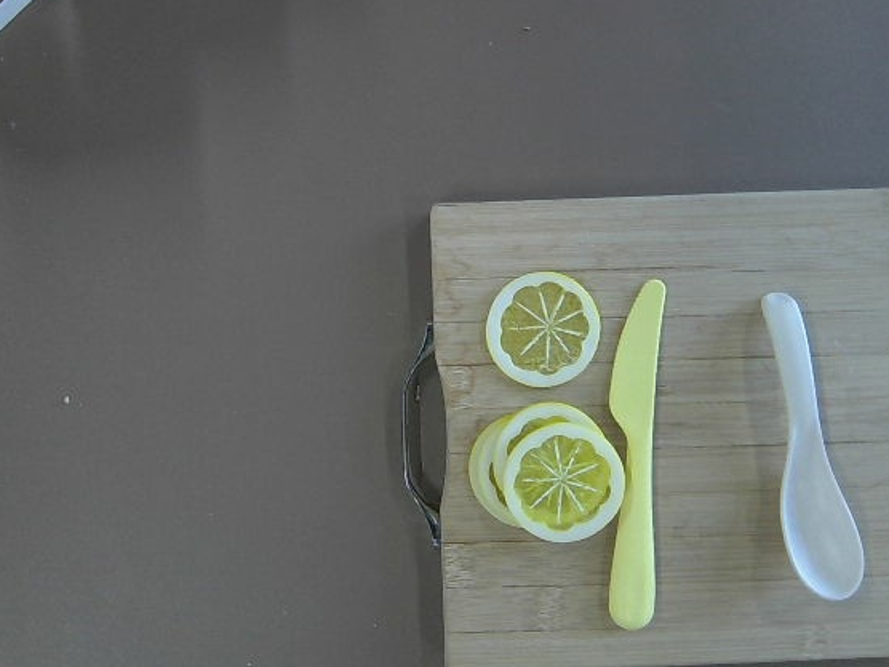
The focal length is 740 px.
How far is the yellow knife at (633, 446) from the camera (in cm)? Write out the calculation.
Actual size ≈ 16.7 cm
Endpoints: (627, 629), (639, 292)
Size in pixels = sqrt((639 - 627)^2 + (629 - 292)^2) = 337 px
Depth = focal length * actual size / size in pixels = 740 * 16.7 / 337 = 36.7 cm
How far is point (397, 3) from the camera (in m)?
0.410
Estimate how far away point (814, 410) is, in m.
0.374
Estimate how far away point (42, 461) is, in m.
0.394
